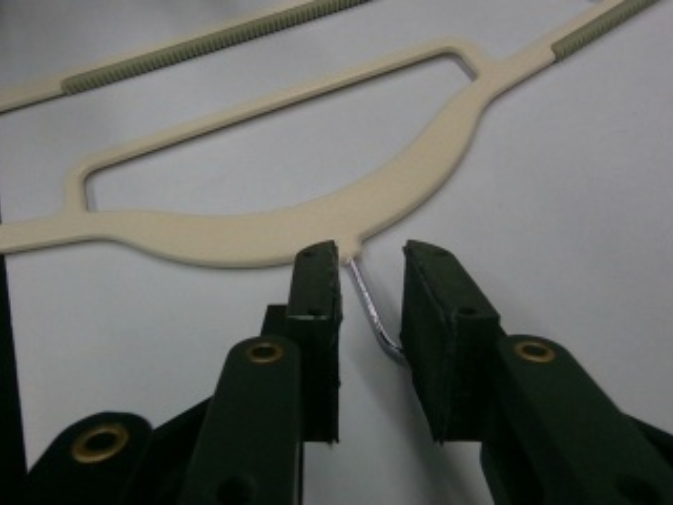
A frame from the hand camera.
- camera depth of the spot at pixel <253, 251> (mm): 133
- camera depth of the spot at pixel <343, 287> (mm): 126
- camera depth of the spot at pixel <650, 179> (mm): 136
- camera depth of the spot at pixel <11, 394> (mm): 118
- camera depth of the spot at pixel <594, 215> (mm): 131
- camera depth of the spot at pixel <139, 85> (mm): 180
